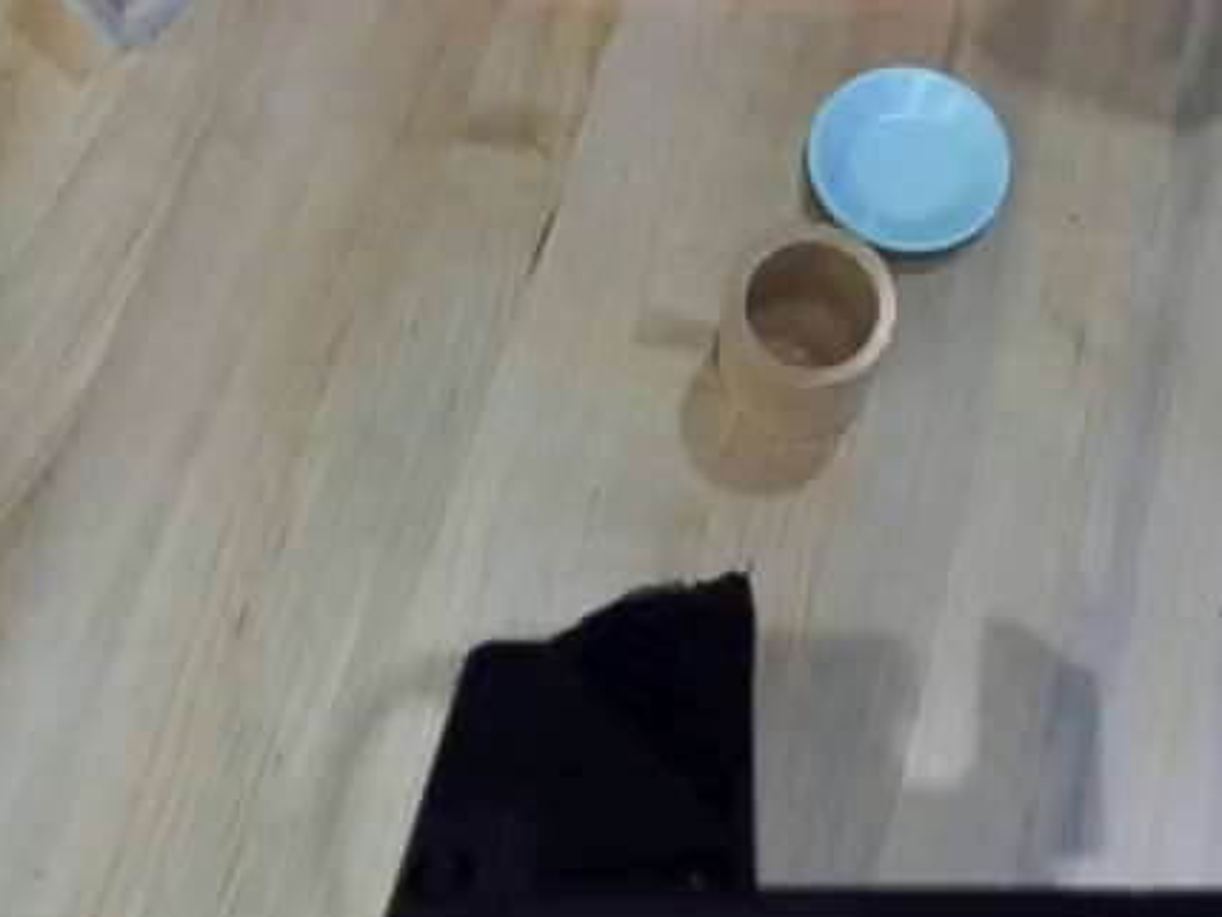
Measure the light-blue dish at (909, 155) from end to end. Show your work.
Real size ≈ 7.8 cm
Edges: (809, 159), (1009, 159)
Apparent size = 1009 - 809 = 200 px
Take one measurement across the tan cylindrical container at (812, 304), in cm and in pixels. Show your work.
Real size ≈ 7.1 cm
Edges: (765, 426), (841, 232)
Apparent size = sqrt((841 - 765)^2 + (426 - 232)^2) = 208 px
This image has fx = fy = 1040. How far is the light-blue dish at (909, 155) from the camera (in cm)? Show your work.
Depth = focal length * real size / apparent size = 1040 * 7.8 / 200 = 40.6 cm
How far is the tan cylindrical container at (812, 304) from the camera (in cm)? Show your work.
Depth = focal length * real size / apparent size = 1040 * 7.1 / 208 = 35.5 cm
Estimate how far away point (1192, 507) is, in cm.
39.3
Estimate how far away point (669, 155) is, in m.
0.409
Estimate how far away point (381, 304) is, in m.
0.389
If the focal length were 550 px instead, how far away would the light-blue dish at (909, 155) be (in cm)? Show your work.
Depth = focal length * real size / apparent size = 550 * 7.8 / 200 = 21.4 cm
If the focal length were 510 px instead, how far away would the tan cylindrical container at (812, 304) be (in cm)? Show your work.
Depth = focal length * real size / apparent size = 510 * 7.1 / 208 = 17.4 cm
